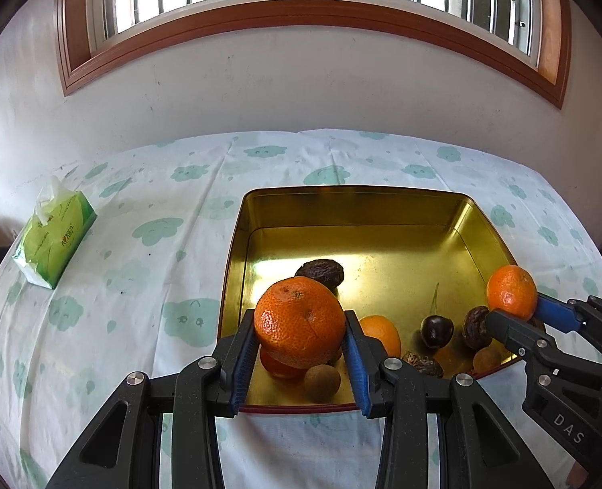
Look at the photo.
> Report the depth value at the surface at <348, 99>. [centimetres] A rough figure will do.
49cm
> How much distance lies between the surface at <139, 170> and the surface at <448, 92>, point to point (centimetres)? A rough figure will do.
70cm
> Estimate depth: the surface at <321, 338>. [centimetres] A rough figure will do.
9cm
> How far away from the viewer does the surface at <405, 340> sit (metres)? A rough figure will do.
0.17m
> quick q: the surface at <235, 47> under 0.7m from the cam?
yes
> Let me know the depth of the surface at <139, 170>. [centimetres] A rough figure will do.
36cm
